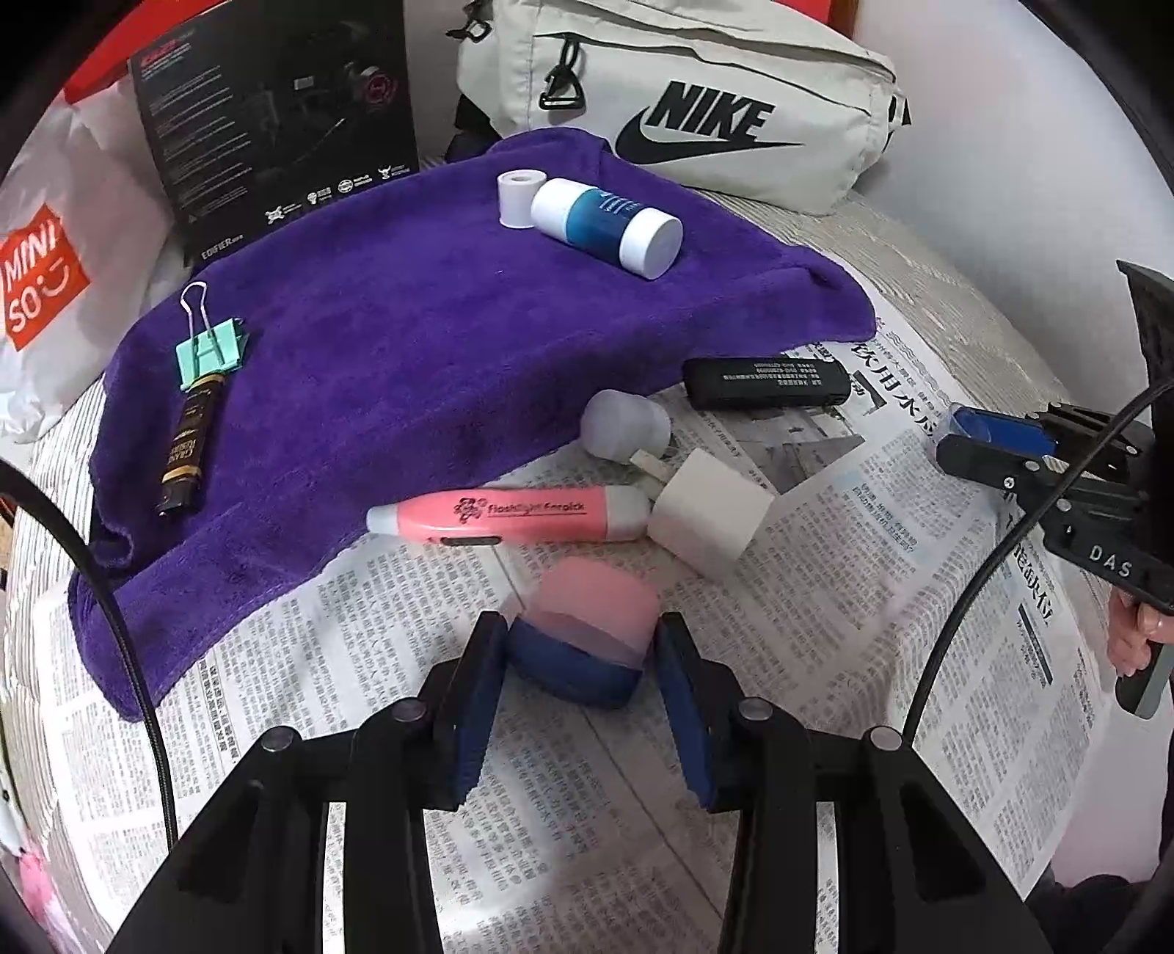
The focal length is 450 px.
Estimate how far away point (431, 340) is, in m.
0.177
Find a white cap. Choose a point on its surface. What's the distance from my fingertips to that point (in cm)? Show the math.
Where the fingertips would meet: at (579, 627), depth: about 13.1 cm
White cap: at (617, 425), depth: about 13.6 cm
Forward = object depth - fingertip depth = 13.6 - 13.1 = 0.5 cm
Right of the fingertips: about 1.2 cm
Down from the fingertips: about -6.0 cm
Distance = sqrt(forward^2 + right^2 + down^2) = sqrt(0.5^2 + 1.2^2 + (-6.0)^2) = 6.1 cm
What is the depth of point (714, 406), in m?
0.168
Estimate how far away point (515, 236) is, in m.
0.224
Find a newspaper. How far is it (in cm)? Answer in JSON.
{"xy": [580, 842], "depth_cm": 9.6}
